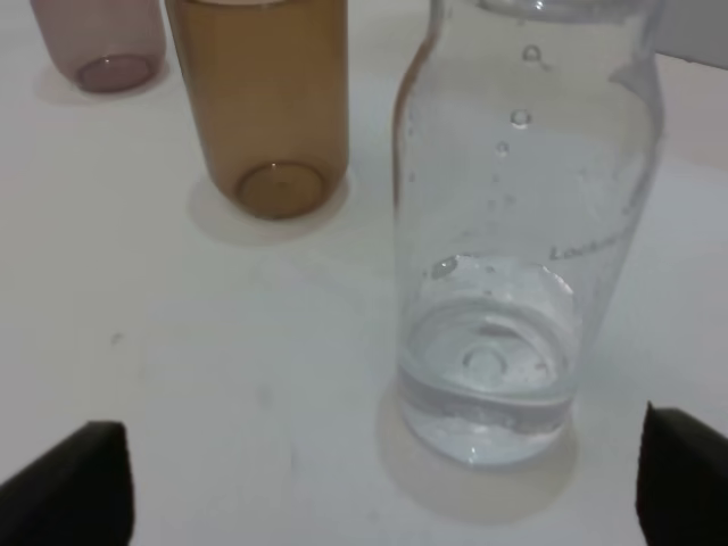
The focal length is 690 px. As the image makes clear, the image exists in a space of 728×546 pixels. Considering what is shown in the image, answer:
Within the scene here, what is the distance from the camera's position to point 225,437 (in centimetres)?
27.0

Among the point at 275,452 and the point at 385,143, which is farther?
the point at 385,143

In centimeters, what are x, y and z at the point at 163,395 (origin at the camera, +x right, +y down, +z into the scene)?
(-8.3, 4.9, 28.4)

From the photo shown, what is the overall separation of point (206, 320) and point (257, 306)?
0.023 meters

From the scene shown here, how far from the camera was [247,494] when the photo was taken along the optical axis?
0.830 feet

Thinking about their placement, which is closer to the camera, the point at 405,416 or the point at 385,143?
the point at 405,416

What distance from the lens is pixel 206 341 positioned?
0.997ft

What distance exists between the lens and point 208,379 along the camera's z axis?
290 mm

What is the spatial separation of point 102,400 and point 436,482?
138 mm

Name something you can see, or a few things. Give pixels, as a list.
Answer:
- amber cup (262, 102)
- bottle (522, 229)

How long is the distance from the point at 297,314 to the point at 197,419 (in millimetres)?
65

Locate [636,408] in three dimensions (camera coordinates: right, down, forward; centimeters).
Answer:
(10.4, 5.2, 27.1)

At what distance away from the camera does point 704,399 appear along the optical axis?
27.8 cm

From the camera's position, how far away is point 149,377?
0.291 meters

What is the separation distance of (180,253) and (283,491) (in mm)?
143

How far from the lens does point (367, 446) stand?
0.854 feet

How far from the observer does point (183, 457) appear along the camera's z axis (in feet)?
0.866
